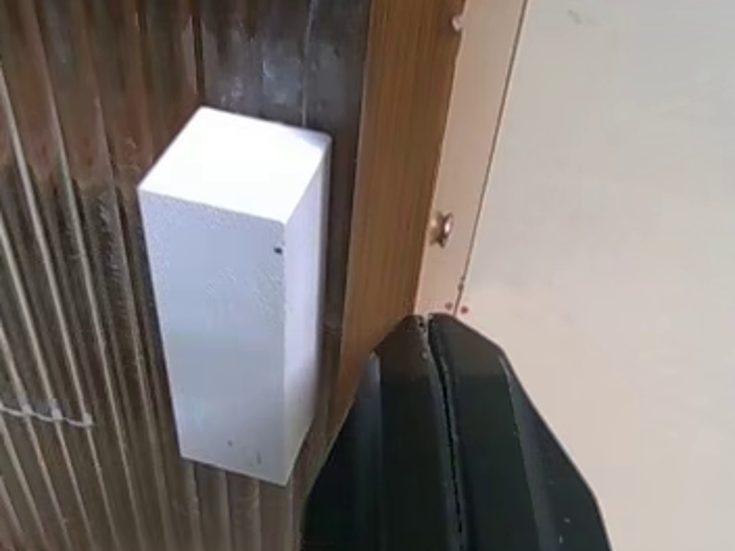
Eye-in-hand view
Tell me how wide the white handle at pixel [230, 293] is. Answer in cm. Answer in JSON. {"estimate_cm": 2.0}
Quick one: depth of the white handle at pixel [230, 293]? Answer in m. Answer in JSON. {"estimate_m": 0.091}
